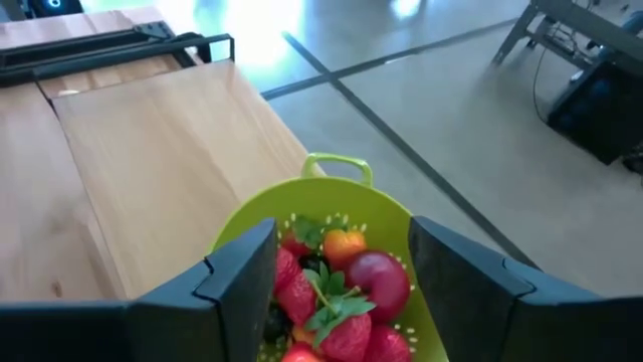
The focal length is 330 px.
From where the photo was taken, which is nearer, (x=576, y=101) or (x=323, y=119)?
(x=323, y=119)

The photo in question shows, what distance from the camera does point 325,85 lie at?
7.053 ft

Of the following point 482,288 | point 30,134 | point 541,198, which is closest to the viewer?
point 482,288

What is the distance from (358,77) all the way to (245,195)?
2.12 m

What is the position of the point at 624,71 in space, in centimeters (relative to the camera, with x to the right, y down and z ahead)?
(183.2, -64.8, 193.0)

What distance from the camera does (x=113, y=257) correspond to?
24.5 cm

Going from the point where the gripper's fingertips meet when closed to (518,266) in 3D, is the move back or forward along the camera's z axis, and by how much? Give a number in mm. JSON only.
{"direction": "back", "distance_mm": 38}

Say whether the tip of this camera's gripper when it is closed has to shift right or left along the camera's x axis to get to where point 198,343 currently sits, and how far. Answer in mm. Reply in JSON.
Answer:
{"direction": "left", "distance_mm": 29}

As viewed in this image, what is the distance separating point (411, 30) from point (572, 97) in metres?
1.32

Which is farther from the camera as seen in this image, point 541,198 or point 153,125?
point 541,198

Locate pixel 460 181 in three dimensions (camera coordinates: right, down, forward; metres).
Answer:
(0.810, 0.004, 1.838)

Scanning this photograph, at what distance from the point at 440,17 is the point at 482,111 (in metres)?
1.32

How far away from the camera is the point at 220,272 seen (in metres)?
0.07

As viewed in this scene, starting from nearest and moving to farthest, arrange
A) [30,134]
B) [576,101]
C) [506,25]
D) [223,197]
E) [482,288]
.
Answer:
[482,288], [223,197], [30,134], [576,101], [506,25]

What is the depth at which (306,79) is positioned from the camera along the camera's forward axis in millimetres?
2158

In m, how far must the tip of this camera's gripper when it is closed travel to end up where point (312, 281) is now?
0.10

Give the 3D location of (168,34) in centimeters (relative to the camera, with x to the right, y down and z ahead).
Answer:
(-27.9, -27.3, 60.7)

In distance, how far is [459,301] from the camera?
0.258ft

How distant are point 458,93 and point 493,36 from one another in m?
1.17

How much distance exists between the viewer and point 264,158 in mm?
327

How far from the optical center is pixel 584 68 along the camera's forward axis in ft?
7.65

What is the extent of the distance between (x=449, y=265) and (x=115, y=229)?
262 mm

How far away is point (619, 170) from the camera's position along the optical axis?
2163 mm

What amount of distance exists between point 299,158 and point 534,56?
342.6 centimetres

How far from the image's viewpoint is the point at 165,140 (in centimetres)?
31.9

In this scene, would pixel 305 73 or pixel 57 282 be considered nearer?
pixel 57 282

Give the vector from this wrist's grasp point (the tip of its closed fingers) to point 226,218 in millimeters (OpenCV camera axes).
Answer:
(-88, 14, 171)
